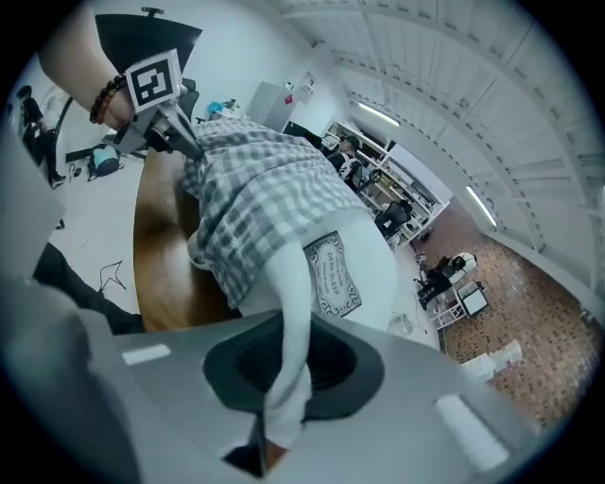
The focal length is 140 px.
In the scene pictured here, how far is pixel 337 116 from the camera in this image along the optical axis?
291.7cm

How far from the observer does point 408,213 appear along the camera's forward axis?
90.13 inches

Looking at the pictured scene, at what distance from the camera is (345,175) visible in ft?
4.67

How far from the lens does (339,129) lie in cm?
319.3

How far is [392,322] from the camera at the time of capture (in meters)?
1.18

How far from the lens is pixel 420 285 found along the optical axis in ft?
9.04

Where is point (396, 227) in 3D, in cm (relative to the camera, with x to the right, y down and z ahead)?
(174.1, -16.4, 244.2)

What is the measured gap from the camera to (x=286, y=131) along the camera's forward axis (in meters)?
1.60

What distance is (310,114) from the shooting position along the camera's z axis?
245.3 centimetres

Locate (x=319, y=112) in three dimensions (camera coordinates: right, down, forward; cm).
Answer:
(32.6, -264.4, 253.5)

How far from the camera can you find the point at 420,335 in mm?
1501
